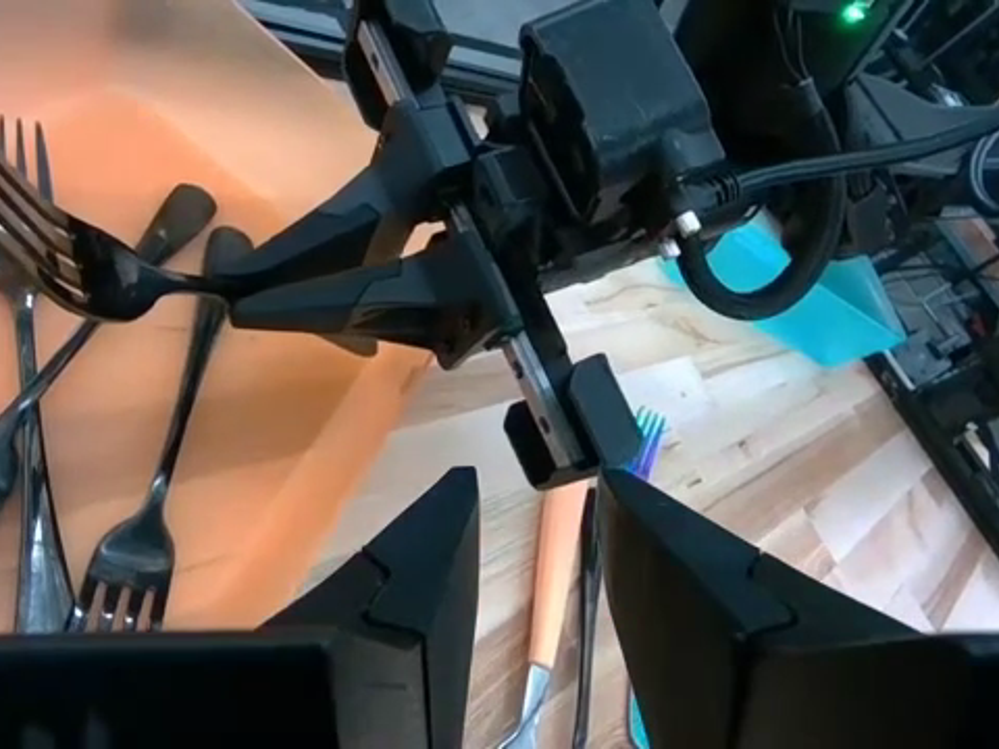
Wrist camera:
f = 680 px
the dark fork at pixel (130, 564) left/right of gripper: left
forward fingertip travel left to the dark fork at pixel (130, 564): 0.081 metres
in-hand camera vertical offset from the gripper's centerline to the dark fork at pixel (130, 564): down: 0.071 metres
